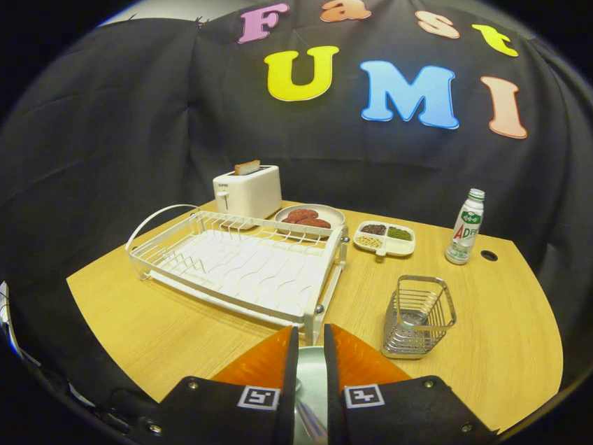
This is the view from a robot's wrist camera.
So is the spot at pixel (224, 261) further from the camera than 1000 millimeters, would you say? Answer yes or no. no
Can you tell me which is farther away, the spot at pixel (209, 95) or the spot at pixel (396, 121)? the spot at pixel (209, 95)
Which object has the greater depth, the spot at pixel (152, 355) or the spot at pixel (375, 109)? the spot at pixel (375, 109)
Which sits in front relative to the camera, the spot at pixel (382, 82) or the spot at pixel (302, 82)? the spot at pixel (382, 82)
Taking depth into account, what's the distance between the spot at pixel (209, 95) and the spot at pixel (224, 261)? 812 millimeters
